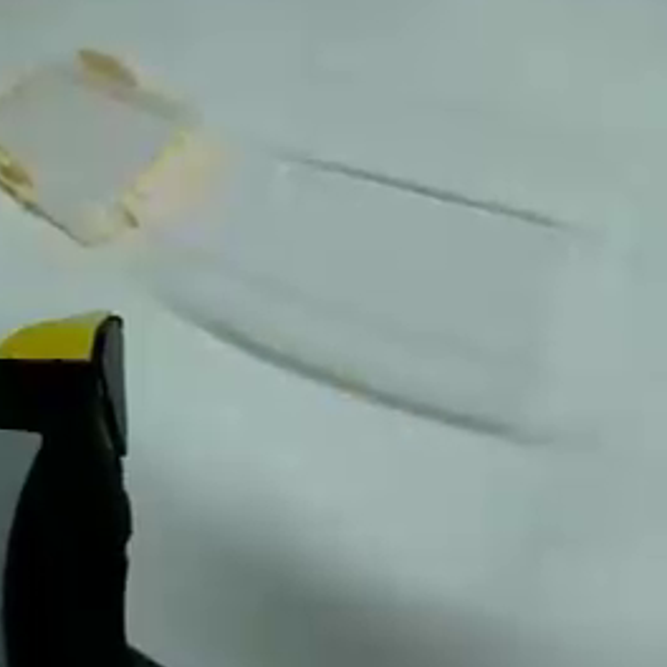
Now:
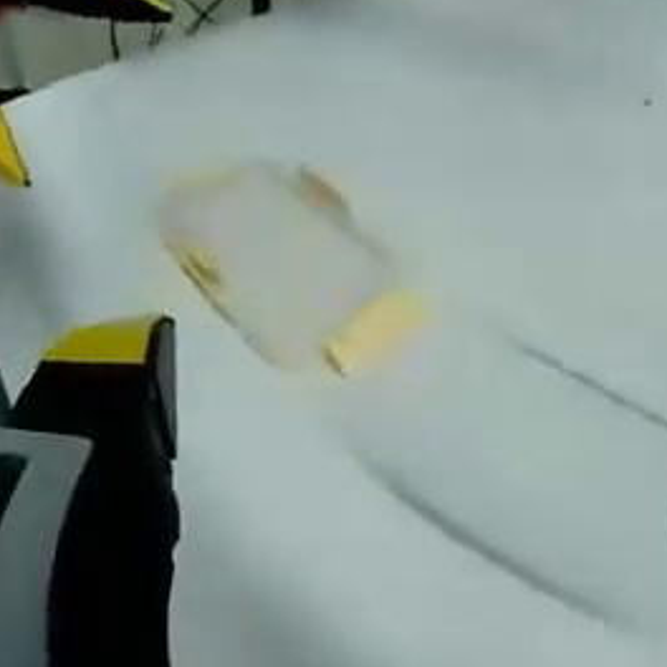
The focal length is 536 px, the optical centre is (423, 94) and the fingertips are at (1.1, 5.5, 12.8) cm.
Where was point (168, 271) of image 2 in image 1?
out of view
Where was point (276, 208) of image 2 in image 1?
[75, 102]
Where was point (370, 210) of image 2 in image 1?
[157, 79]
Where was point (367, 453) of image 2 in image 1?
[170, 294]
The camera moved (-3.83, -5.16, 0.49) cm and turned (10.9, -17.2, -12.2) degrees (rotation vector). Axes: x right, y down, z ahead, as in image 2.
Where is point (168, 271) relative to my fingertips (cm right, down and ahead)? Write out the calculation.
In image 1: out of view, so can't triangulate
Estimated depth ≈ 29.7 cm
Right of the camera ≈ -16.1 cm
Down from the camera ≈ 11.1 cm
Offset = (right, down, depth) - fingertips = (-16.1, 11.1, 29.7) - (1.1, 5.5, 12.8) = (-17.2, 5.6, 16.9) cm
Would the fingertips close on that exact spot? no
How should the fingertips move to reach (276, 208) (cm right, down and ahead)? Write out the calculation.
In image 1: (75, 102)
Lens distortion: too large to triangulate
Estimated depth ≈ 36.1 cm
Right of the camera ≈ -10.3 cm
Down from the camera ≈ 8.0 cm
Offset = (right, down, depth) - fingertips = (-10.3, 8.0, 36.1) - (1.1, 5.5, 12.8) = (-11.4, 2.5, 23.3) cm
Would the fingertips close on that exact spot? no
